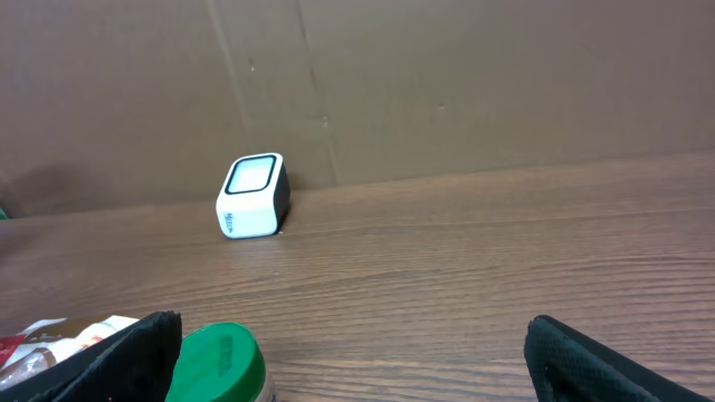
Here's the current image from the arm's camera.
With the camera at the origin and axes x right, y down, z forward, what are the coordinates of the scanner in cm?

(-14.6, -0.5, 51.7)

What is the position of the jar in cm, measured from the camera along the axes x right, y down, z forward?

(-8.4, 10.1, 22.3)

